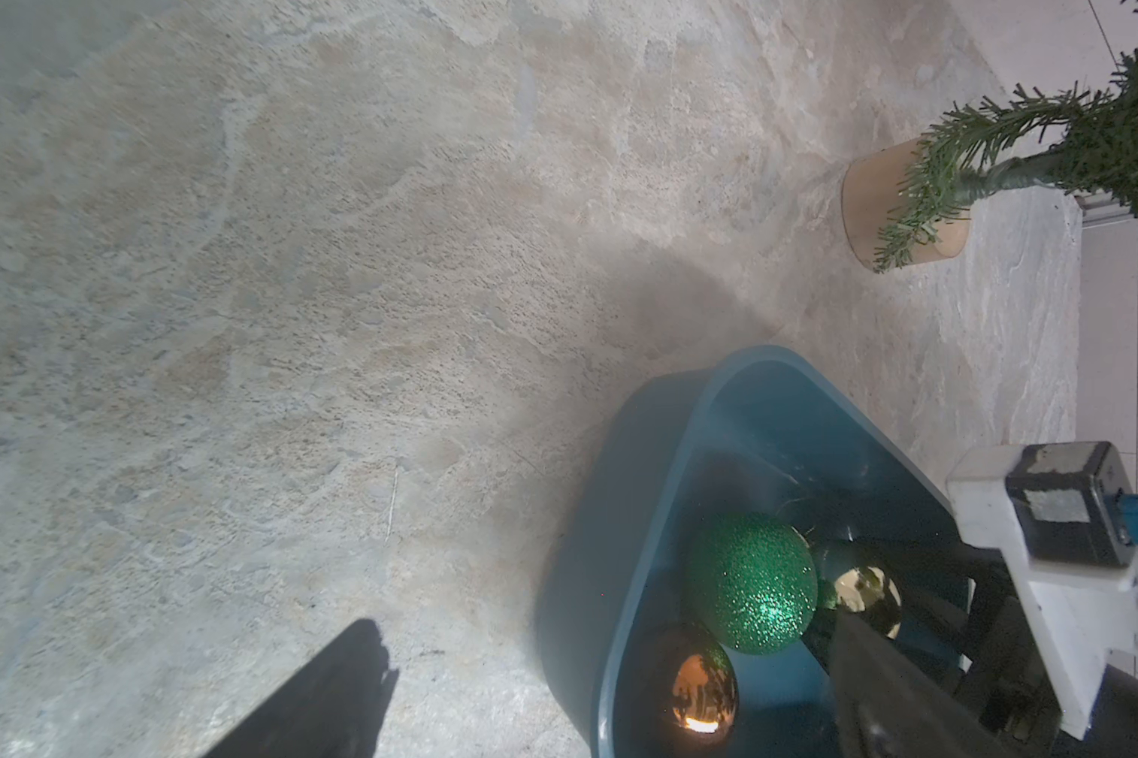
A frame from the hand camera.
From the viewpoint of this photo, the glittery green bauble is 21 cm away.
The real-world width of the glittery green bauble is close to 6 cm.
